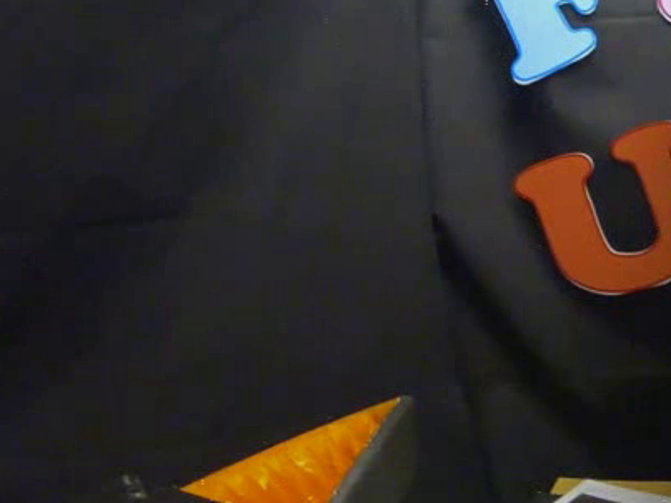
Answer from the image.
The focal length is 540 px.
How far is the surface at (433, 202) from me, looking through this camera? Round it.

101 centimetres

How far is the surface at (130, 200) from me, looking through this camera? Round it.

63 centimetres

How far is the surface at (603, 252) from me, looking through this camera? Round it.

86 centimetres

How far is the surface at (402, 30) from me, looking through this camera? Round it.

92 centimetres

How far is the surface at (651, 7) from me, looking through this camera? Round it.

70 centimetres

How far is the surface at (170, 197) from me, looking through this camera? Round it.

66 centimetres

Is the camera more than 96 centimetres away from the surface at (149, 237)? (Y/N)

N

